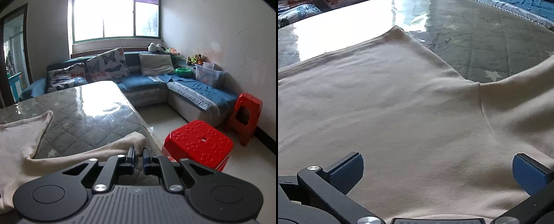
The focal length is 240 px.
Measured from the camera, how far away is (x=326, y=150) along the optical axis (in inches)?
7.98

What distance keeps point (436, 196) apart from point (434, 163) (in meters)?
0.03

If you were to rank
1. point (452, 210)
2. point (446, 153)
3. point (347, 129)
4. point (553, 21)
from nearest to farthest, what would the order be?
1. point (452, 210)
2. point (446, 153)
3. point (347, 129)
4. point (553, 21)

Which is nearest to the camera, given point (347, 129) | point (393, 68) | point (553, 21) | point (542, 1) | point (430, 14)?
point (347, 129)

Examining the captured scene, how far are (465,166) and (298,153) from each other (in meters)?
0.15

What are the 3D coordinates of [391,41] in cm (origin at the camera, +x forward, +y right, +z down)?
(35.2, -3.8, -10.7)

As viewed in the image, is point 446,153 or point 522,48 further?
point 522,48

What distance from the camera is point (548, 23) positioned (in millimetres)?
1244

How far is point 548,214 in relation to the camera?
5.9cm

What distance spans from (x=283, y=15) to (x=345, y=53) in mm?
1483

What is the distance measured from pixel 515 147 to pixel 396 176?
3.93 inches

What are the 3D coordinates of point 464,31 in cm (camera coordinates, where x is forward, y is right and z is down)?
(38.8, 8.3, -14.0)

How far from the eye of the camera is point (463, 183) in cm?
16.6

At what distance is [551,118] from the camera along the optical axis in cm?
19.9

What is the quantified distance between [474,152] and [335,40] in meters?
0.32

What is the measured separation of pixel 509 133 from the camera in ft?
0.64

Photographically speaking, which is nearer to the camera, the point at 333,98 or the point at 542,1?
the point at 333,98

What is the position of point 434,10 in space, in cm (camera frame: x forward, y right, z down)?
(48.0, 3.8, -21.9)

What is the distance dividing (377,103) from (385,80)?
4.0 centimetres

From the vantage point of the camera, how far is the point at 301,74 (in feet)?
1.00

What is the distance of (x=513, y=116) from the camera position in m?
0.21

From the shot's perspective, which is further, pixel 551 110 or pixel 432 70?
pixel 432 70

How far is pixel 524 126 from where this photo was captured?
0.653 ft
